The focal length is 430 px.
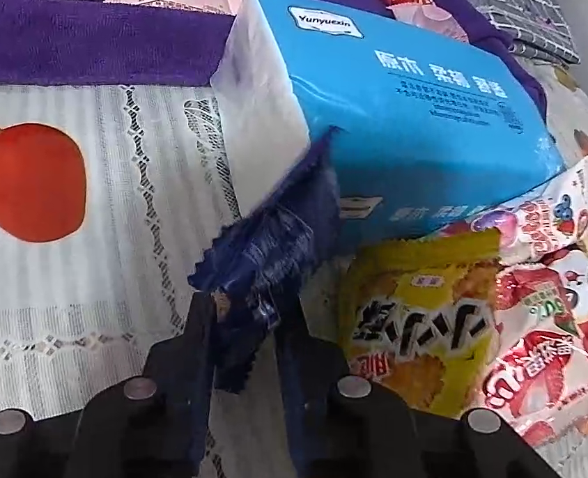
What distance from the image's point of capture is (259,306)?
3.86 inches

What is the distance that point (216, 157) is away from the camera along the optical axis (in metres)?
0.168

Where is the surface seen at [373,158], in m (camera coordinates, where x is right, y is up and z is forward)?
(0.023, 0.023, 0.121)

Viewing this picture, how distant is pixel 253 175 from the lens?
5.78 inches

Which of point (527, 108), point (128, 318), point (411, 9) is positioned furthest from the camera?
point (411, 9)

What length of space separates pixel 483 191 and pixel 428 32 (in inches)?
3.16

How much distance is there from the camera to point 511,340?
0.144m

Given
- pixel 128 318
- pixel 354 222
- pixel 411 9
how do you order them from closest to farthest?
pixel 128 318, pixel 354 222, pixel 411 9

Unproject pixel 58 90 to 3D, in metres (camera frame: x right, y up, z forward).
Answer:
(-0.097, 0.061, 0.151)

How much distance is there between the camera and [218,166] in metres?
0.167

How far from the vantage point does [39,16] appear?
12.4cm

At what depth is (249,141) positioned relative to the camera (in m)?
0.149

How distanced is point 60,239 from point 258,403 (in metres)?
0.083

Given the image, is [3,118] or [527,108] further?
[527,108]

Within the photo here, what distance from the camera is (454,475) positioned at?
0.069 meters

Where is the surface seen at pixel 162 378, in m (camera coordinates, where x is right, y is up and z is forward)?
(-0.026, -0.029, 0.083)

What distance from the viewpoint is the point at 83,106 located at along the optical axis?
0.153 metres

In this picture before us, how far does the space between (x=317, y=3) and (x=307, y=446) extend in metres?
0.149

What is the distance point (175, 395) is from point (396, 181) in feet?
0.299

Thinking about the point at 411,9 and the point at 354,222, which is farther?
the point at 411,9

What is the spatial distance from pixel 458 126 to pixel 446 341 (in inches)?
3.15

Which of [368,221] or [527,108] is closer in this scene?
[368,221]

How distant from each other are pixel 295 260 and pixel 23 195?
0.325ft
